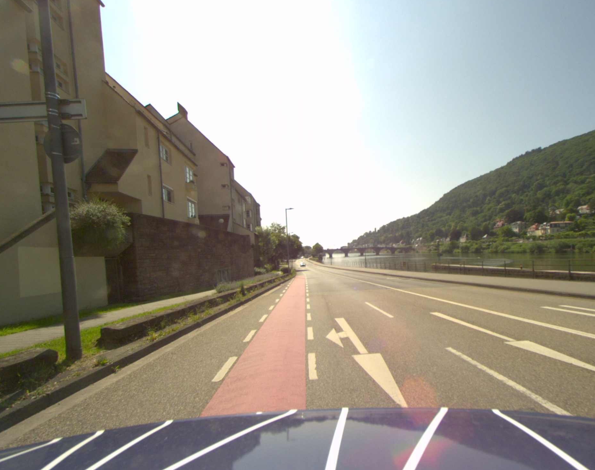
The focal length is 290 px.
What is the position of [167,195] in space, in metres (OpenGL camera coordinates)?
(-7.77, 2.36, -20.21)

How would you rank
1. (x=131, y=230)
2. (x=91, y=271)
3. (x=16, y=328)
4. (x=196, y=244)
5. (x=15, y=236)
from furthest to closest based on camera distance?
1. (x=196, y=244)
2. (x=131, y=230)
3. (x=91, y=271)
4. (x=15, y=236)
5. (x=16, y=328)

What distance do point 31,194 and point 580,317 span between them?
16.5 metres

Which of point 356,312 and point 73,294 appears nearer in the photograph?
point 356,312

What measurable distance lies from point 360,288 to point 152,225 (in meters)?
11.3

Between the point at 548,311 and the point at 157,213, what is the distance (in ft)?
64.7

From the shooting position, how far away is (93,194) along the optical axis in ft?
49.7

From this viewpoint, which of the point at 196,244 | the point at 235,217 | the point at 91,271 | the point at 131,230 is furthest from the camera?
the point at 235,217

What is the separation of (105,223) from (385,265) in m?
33.3

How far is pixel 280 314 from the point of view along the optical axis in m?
9.71

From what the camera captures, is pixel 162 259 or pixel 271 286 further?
pixel 271 286

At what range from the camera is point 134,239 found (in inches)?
518

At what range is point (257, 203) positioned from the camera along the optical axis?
6866 cm

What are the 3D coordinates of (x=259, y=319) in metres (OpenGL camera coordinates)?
(-1.05, -2.56, -8.96)

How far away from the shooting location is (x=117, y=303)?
494 inches

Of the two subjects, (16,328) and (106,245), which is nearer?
(16,328)

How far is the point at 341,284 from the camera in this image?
20.7 metres

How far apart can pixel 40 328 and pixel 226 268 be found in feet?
48.8

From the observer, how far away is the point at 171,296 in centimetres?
1499

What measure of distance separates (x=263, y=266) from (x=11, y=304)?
34280 mm

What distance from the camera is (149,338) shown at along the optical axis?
632cm

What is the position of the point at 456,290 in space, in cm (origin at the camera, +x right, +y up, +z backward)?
(840, -291, -1405)

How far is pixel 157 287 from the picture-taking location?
46.4 feet
